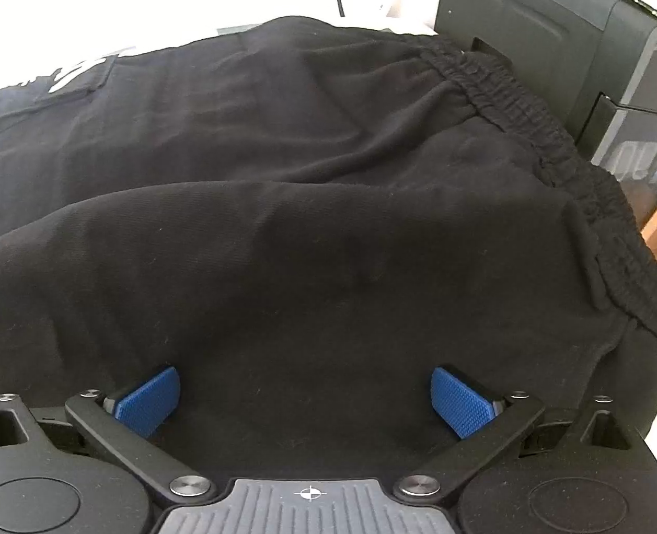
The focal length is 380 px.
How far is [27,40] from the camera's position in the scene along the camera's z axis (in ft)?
1.026

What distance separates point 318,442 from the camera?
127 mm

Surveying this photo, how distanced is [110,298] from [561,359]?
0.614 feet

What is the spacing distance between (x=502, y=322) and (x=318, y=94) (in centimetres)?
18.5

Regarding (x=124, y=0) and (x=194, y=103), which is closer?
(x=194, y=103)

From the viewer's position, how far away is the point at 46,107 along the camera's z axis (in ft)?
0.863

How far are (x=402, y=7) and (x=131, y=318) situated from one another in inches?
19.70

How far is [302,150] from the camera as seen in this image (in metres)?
0.216

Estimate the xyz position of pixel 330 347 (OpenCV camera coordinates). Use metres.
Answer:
(0.001, 0.030, 0.141)

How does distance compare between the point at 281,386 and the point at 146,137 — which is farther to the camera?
the point at 146,137

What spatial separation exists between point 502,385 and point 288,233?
10.3 centimetres

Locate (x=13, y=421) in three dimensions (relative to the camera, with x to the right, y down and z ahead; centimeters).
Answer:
(-7.3, 3.6, 6.3)

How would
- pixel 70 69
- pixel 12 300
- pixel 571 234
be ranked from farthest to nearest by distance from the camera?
pixel 70 69 > pixel 571 234 > pixel 12 300

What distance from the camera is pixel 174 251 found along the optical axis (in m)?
0.133

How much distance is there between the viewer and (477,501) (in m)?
0.050

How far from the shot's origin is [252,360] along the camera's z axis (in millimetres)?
137

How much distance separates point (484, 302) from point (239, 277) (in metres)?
0.098

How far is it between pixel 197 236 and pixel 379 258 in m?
0.067

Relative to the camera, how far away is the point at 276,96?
0.817ft

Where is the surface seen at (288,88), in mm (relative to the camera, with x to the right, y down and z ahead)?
(-27, -125, 253)

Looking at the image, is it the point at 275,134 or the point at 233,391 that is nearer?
the point at 233,391

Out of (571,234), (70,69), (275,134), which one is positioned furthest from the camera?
(70,69)

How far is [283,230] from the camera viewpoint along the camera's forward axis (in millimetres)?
137
